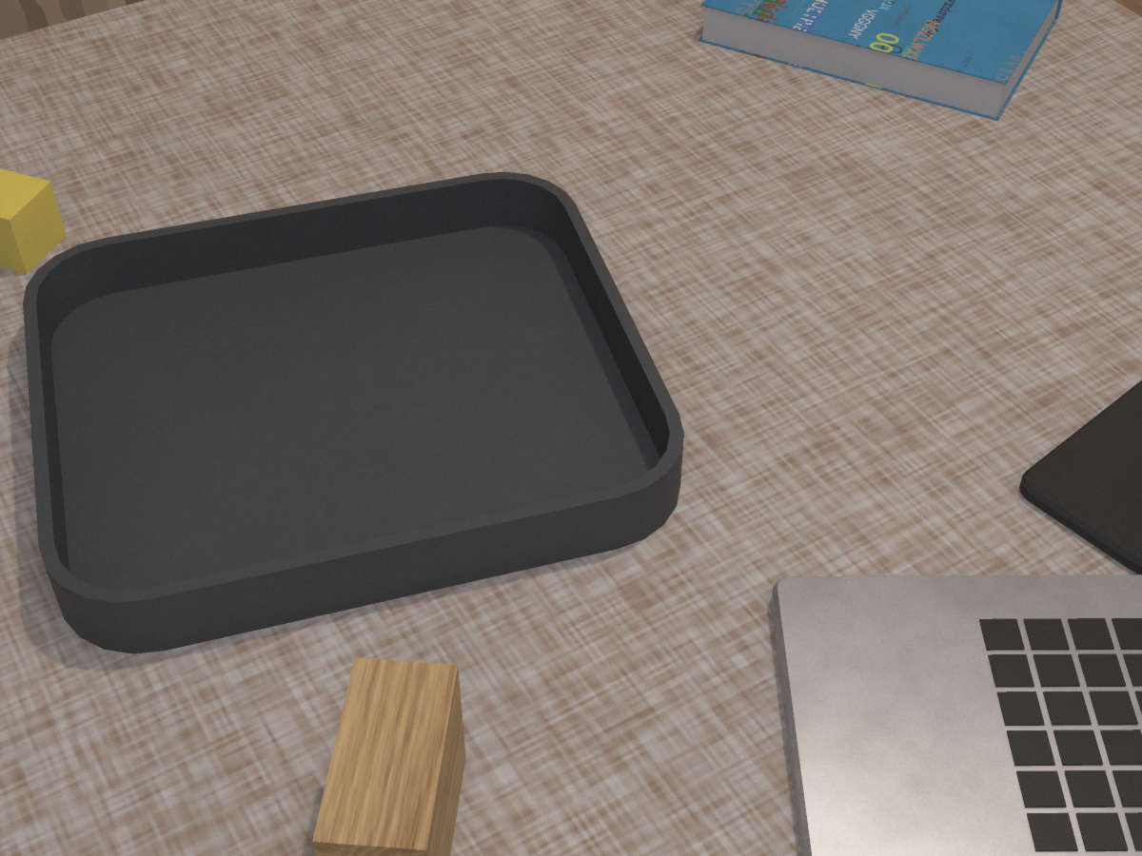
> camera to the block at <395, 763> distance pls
~55.9 centimetres
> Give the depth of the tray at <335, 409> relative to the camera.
~77.5 centimetres
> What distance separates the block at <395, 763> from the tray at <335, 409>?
~25.8 centimetres
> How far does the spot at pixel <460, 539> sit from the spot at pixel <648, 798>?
~14.0 centimetres
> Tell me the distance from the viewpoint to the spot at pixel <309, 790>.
~62.2 centimetres
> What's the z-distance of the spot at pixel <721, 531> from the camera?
~72.1 centimetres
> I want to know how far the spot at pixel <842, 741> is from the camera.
~62.5 centimetres
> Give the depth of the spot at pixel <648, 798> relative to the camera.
~62.0 centimetres
